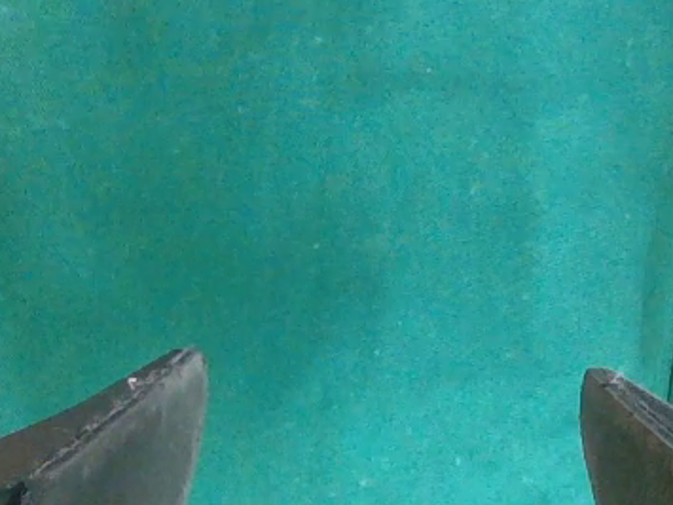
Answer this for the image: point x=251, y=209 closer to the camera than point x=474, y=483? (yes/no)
Yes
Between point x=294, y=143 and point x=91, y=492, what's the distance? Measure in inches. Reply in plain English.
Somewhere around 4.3 in.
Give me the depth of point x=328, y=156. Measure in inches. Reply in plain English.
It's 7.5 in away.
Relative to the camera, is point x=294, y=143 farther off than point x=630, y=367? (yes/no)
No
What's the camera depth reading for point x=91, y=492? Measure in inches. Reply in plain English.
About 3.8 in.
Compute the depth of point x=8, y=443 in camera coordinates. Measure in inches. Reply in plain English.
I'd estimate 3.9 in.
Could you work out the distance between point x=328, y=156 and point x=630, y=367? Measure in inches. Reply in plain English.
~4.8 in
